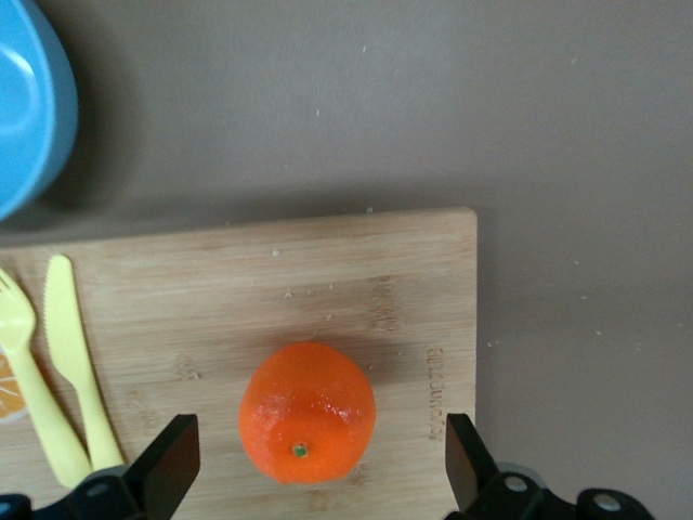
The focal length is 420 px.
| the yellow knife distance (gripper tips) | 17.1 cm |
